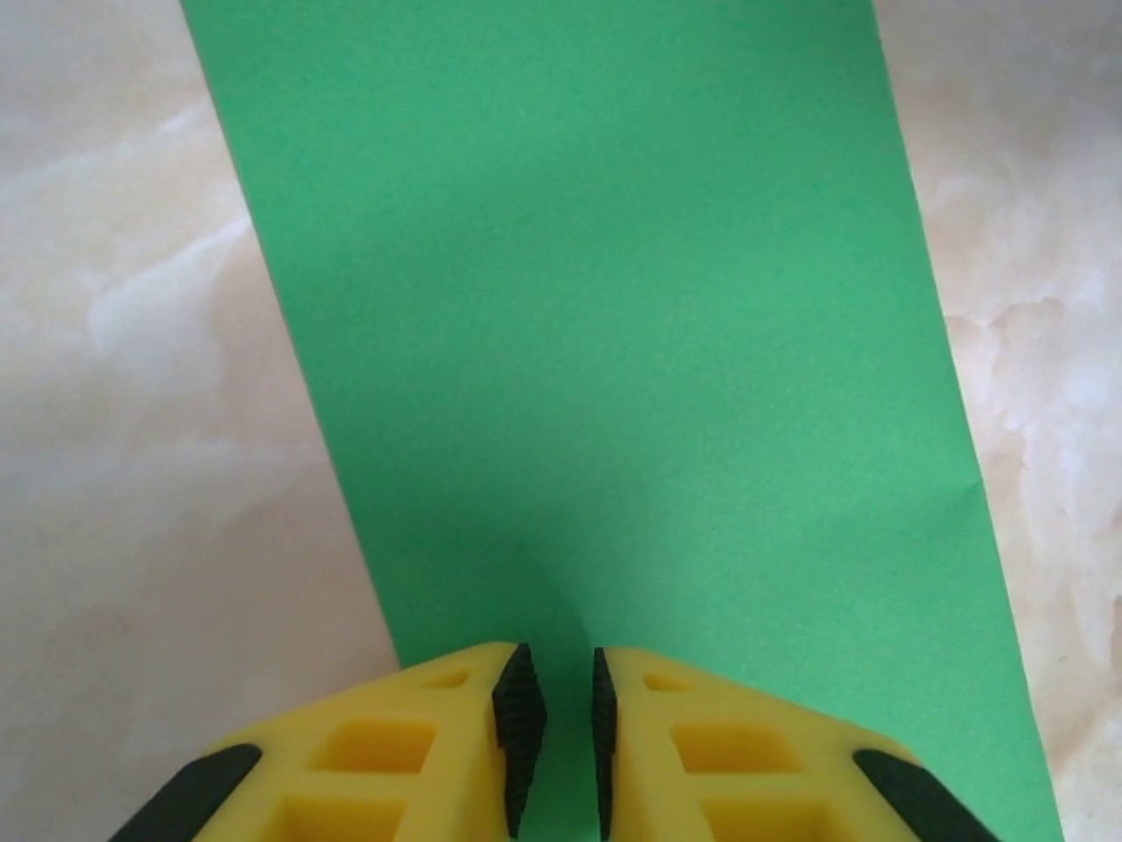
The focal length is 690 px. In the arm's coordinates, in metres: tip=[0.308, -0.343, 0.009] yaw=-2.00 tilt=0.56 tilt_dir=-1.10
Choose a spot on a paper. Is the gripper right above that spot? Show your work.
Paper: at (598, 349)
Where the gripper would land: (555, 678)
Gap right in the image ≈ 0.006 m
Gap up in the image ≈ 0.045 m
Image right, in the arm's axes = (cos(yaw), sin(yaw)) = (cos(-2.00), sin(-2.00)) = (-0.416, -0.909)
Image up, in the arm's axes = (-sin(yaw), cos(yaw)) = (0.909, -0.416)
Move = gap right · image right + gap up · image up = 0.006 · (-0.416, -0.909) + 0.045 · (0.909, -0.416) = (0.038, -0.024) m
New position = tip + move = (0.308, -0.343) + (0.038, -0.024) = (0.346, -0.367) m
Length of the move = √(0.038² + (-0.024)²) = 0.045 m
Lined up (within 0.02 m)? 0.045 ≥ 0.02, so no
